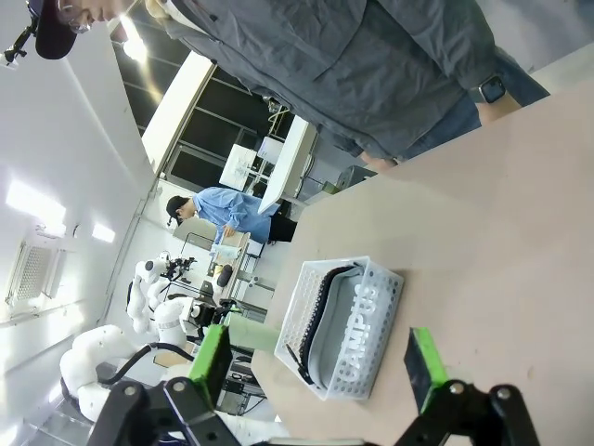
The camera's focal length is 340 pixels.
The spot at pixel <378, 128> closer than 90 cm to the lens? yes
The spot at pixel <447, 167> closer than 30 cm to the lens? no
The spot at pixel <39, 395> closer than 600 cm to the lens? yes
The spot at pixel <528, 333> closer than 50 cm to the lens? yes
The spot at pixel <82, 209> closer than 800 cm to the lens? yes
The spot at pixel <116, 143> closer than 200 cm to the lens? no
